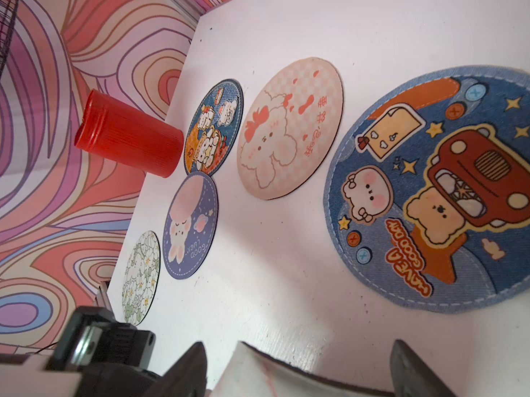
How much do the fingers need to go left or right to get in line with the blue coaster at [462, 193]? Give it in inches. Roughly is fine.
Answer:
right: 5 inches
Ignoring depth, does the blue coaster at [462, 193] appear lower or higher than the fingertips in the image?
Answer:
higher
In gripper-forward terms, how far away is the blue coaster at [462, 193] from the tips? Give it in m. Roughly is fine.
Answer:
approximately 0.11 meters
